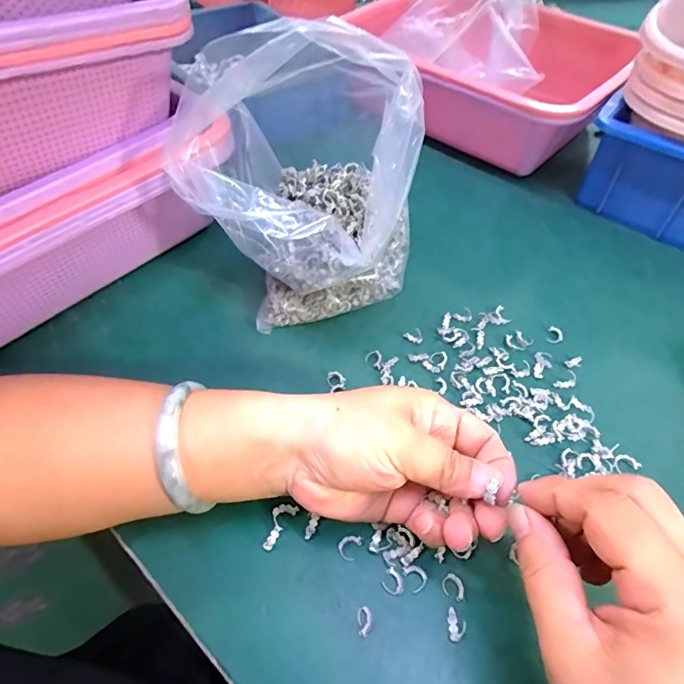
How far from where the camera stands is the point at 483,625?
22.7cm

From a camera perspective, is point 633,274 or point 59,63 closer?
point 59,63

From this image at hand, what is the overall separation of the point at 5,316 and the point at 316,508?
251 millimetres

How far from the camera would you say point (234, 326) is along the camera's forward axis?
35.5 cm

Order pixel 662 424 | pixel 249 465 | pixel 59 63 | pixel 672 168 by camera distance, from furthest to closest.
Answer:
pixel 672 168
pixel 662 424
pixel 59 63
pixel 249 465

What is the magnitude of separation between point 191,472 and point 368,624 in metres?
0.116

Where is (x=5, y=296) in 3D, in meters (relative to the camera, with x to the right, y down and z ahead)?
(-0.215, -0.029, 0.294)

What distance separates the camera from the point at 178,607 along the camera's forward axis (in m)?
0.234

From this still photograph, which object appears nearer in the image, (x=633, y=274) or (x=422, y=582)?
(x=422, y=582)

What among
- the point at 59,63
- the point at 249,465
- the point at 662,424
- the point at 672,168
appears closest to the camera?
the point at 249,465

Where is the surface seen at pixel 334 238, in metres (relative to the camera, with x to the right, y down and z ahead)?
(-0.005, -0.073, 0.320)

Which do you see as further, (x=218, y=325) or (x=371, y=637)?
(x=218, y=325)

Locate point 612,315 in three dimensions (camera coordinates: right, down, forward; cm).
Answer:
(21.4, -2.1, 35.8)

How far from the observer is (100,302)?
0.365m

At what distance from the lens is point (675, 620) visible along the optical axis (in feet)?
0.459

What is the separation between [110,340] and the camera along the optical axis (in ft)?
1.126

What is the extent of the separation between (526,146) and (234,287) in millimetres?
302

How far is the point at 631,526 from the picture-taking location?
0.159m

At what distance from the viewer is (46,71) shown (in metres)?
0.246

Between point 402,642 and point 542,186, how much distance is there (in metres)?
0.436

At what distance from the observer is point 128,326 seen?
350 millimetres

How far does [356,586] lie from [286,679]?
52 mm

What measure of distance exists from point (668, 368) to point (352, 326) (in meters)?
0.231
